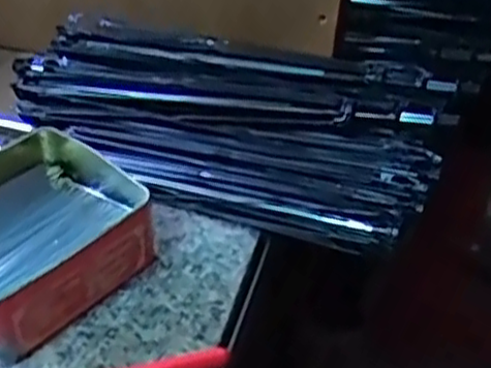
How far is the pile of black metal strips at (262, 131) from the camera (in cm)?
52.1
